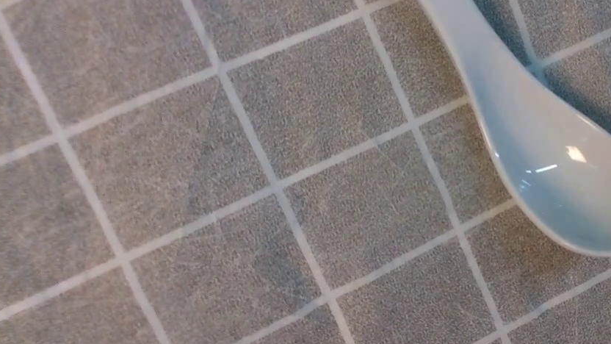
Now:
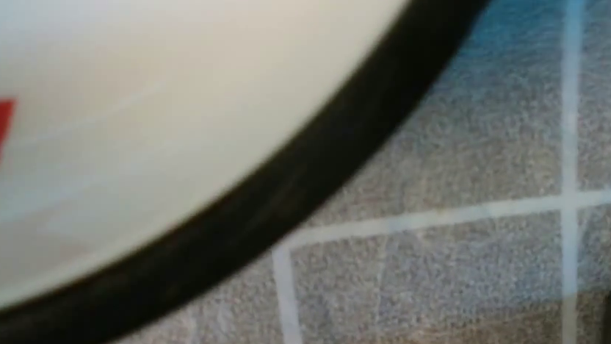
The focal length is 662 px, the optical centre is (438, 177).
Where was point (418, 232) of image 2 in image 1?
out of view
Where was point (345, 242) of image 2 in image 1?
out of view
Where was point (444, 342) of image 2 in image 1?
out of view
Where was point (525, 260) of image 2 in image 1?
out of view
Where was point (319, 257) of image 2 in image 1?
out of view
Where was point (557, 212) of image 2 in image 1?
out of view
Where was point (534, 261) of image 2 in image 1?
out of view
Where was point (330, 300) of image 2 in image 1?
out of view
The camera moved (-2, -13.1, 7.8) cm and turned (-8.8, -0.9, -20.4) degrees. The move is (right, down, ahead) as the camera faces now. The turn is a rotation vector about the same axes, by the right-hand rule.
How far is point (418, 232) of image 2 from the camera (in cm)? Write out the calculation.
Same point in image 1: out of view, so can't triangulate
Depth by eye ~ 10.9 cm
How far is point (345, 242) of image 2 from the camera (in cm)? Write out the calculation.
Same point in image 1: out of view, so can't triangulate
Depth by eye ~ 10.7 cm
